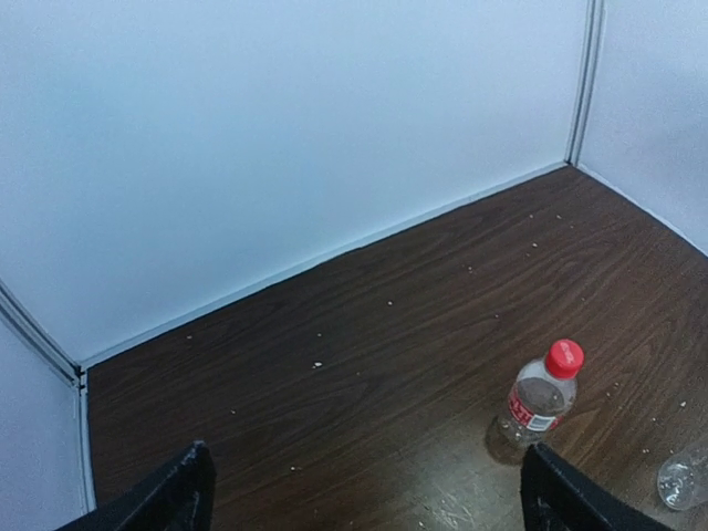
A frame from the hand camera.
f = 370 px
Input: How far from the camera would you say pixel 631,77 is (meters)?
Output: 0.585
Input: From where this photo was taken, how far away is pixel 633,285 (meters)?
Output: 0.506
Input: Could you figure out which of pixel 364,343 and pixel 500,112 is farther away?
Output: pixel 500,112
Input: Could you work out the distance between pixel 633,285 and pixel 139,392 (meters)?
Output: 0.785
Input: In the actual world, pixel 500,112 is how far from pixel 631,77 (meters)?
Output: 0.341
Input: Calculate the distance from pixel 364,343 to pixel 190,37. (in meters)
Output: 0.450
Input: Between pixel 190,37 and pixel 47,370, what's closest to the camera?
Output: pixel 190,37
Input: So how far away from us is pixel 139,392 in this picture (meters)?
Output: 0.455
